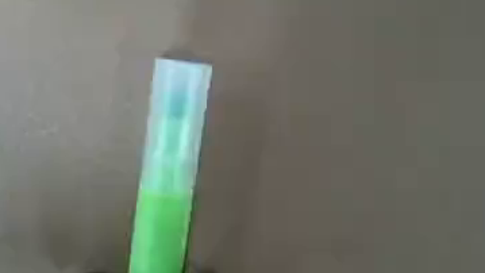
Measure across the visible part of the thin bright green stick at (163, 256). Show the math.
Physical span ≈ 1.6 cm
Edges: (130, 252), (186, 259)
Apparent span = √((186 - 130)² + (259 - 252)²) = 56 px
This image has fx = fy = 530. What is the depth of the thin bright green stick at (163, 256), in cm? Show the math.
Depth = focal length · physical span / apparent span = 530 · 1.6 / 56 = 15.1 cm
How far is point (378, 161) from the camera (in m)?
0.144
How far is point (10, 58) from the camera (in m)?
0.141
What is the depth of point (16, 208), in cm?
14.7
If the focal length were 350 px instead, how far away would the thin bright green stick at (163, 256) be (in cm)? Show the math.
Depth = focal length · physical span / apparent span = 350 · 1.6 / 56 = 10.0 cm
